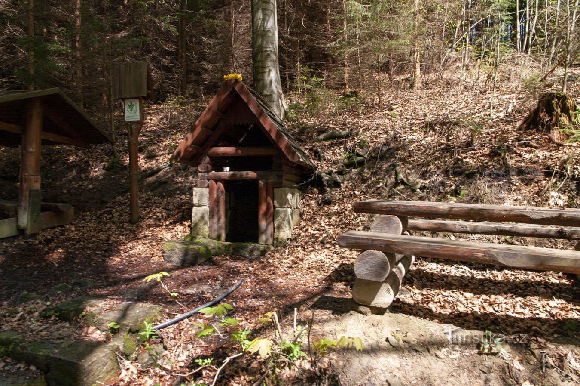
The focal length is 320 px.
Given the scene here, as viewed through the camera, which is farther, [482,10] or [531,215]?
[482,10]

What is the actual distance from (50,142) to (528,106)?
11.8m

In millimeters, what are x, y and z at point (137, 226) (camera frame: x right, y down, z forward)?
(-3588, 797, 7566)

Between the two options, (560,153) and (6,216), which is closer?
(560,153)

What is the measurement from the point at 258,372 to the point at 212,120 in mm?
4700

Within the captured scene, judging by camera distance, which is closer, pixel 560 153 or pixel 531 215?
pixel 531 215

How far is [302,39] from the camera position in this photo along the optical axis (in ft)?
51.0

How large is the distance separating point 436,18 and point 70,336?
15402mm

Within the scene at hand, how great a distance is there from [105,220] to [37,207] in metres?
1.43

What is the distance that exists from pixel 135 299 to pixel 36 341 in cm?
117

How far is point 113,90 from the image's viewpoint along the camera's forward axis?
1034cm

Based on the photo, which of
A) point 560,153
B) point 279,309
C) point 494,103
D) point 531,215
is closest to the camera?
point 531,215

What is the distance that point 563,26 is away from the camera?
8562 millimetres

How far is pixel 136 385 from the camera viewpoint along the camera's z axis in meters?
2.99

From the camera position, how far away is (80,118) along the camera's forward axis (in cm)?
764

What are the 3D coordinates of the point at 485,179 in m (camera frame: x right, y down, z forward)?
(3.67, -0.25, 6.05)

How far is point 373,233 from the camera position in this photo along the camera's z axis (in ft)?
12.1

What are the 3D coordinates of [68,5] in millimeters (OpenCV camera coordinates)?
(-7326, -6170, 10633)

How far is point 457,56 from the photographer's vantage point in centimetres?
1171

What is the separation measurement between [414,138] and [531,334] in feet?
17.6

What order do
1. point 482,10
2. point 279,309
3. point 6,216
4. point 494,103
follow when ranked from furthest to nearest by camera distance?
1. point 482,10
2. point 494,103
3. point 6,216
4. point 279,309

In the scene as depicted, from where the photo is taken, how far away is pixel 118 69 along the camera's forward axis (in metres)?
7.32

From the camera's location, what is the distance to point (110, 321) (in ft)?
11.7
